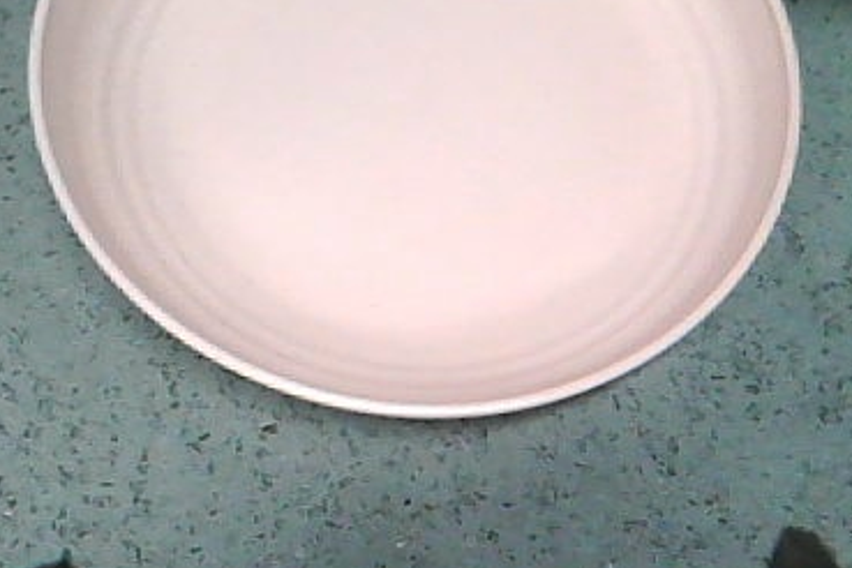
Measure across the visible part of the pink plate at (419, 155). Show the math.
Physical size: about 18.7 cm
Opposite edges: (45, 159), (793, 159)
Size in the image = 793 - 45 = 748 px
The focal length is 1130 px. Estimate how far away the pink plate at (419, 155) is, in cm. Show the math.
Distance from the camera = focal length * physical size / size in the image = 1130 * 18.7 / 748 = 28.2 cm
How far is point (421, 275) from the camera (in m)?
0.30
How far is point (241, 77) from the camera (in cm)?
31.5
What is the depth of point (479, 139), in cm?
31.5
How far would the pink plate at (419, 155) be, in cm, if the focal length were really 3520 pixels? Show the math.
Distance from the camera = focal length * physical size / size in the image = 3520 * 18.7 / 748 = 88.0 cm
